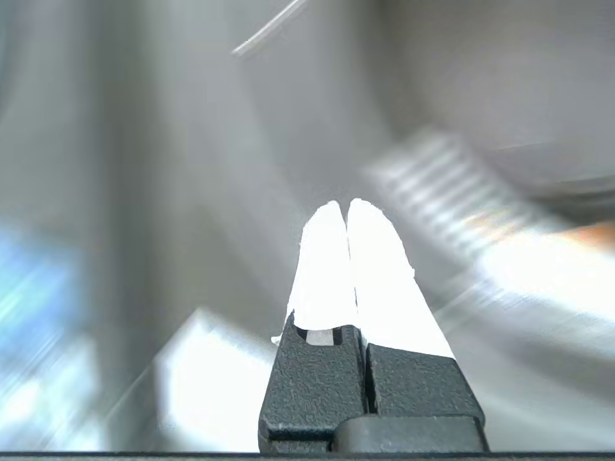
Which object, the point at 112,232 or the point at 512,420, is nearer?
the point at 512,420

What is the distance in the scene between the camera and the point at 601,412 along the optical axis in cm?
23.8

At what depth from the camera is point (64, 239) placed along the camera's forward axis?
39.8 centimetres

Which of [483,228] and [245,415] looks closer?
[483,228]

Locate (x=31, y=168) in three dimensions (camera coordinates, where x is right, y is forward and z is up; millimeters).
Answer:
(-250, 377, 56)

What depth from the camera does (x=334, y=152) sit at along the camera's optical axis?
27.4 centimetres

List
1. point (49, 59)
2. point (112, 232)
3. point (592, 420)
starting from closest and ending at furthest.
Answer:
point (592, 420) < point (49, 59) < point (112, 232)

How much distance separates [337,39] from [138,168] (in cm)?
21.5

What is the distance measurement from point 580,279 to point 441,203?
90 mm

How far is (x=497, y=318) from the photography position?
0.851 ft

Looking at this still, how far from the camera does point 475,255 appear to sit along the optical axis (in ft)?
0.86

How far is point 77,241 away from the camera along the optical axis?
39.3 centimetres

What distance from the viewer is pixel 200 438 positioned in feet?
1.31

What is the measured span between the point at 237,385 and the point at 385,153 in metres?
0.22

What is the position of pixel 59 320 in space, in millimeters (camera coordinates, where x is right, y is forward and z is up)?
(-270, 454, -97)

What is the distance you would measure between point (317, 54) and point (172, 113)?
0.11m

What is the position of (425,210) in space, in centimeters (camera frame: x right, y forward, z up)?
(7.5, 26.8, 1.3)

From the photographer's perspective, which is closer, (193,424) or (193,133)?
(193,133)

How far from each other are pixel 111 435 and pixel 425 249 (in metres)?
0.47

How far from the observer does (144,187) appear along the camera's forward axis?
15.12 inches

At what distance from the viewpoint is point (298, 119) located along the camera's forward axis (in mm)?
271

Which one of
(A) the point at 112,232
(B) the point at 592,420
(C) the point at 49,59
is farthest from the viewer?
(A) the point at 112,232

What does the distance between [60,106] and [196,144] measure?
0.451 feet
